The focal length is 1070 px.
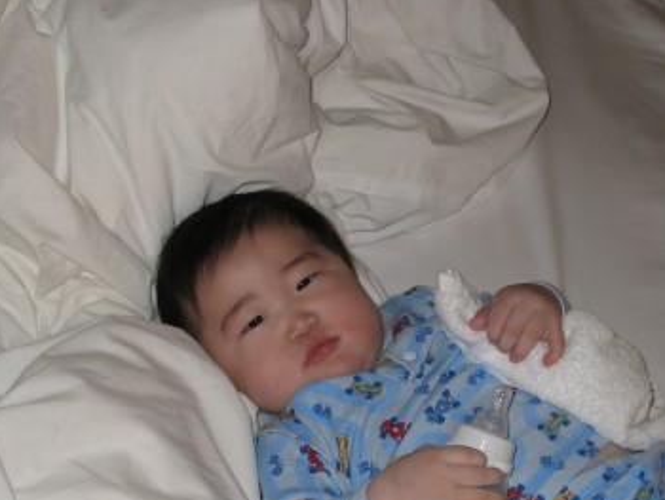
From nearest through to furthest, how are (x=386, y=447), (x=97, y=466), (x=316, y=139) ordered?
(x=97, y=466)
(x=386, y=447)
(x=316, y=139)

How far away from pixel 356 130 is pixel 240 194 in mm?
234

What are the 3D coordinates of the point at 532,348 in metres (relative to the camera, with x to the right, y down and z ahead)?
(0.23, 0.11, 1.19)

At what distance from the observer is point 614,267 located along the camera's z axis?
1.38m

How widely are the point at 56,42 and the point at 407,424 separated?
62 cm

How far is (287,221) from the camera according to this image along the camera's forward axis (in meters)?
1.28

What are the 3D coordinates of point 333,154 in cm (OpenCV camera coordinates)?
(0, -13, 145)

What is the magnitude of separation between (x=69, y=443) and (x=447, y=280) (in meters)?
0.46

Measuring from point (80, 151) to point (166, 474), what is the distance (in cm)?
44

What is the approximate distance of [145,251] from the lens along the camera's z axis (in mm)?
1297

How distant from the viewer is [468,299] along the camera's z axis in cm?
123

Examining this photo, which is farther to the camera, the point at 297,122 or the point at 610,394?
the point at 297,122

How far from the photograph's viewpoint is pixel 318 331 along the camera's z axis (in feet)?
3.98

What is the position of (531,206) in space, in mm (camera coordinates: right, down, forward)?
(278, -60, 1486)

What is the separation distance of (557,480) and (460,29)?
74cm

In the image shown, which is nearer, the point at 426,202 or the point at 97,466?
the point at 97,466

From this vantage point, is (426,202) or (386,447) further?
(426,202)

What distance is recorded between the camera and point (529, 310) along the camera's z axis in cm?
119

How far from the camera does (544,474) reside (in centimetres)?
113

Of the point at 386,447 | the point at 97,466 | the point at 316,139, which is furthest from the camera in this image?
the point at 316,139

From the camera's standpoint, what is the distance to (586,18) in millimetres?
1800

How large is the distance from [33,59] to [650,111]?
899 mm

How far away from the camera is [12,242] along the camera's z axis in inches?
48.0
